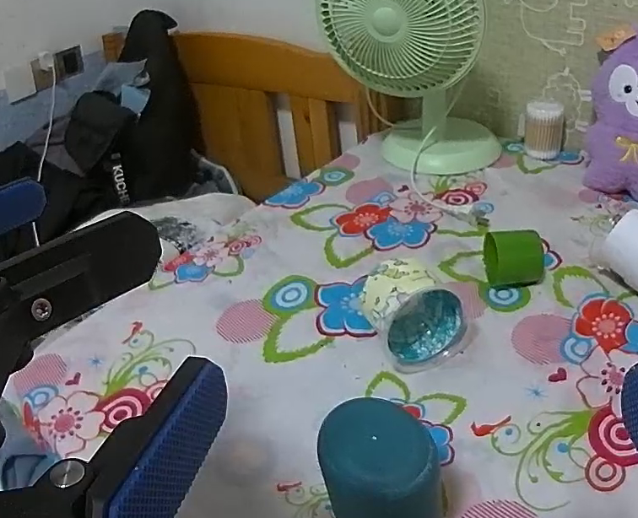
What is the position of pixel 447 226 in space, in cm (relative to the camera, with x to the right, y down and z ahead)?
(14.3, -3.6, 56.8)

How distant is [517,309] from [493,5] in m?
0.471

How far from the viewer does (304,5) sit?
0.879 m

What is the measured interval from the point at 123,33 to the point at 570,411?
1.418 metres

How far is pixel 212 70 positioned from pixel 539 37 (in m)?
0.708

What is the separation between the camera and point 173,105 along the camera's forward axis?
1.078 meters

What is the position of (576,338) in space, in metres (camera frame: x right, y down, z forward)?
(0.216, 0.072, 0.401)

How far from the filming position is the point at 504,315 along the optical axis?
439 millimetres

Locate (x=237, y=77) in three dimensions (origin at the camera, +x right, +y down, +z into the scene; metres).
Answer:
(-0.180, -0.372, 1.033)

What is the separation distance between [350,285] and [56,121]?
1123 mm

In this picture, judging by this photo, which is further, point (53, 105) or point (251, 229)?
point (53, 105)

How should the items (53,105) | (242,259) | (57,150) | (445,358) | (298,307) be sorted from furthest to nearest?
(53,105) → (57,150) → (242,259) → (298,307) → (445,358)

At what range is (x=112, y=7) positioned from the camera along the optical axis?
1.307 metres

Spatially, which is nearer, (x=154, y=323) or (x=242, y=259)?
(x=154, y=323)

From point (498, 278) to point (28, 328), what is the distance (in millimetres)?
424

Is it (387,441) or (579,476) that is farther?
(579,476)

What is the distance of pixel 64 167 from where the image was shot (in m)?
1.137

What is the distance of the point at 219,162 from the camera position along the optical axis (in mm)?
1229

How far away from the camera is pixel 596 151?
57.5 cm

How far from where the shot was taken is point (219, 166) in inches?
47.80

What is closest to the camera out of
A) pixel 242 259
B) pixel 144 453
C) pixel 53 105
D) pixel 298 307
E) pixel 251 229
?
pixel 144 453

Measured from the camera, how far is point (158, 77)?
102.4 cm

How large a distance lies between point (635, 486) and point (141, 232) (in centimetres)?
33.5
